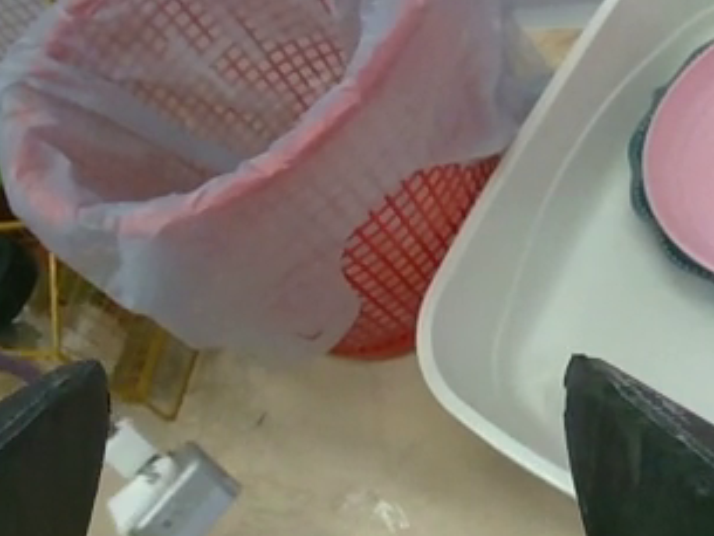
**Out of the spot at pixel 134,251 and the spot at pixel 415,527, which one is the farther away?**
spot at pixel 415,527

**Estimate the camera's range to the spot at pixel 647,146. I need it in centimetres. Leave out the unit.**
51.8

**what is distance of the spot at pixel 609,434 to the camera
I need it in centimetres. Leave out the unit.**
12.4

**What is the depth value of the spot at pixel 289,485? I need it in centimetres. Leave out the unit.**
56.1

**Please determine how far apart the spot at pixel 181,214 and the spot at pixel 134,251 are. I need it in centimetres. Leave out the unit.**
3.3

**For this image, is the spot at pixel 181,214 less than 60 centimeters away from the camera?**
Yes.

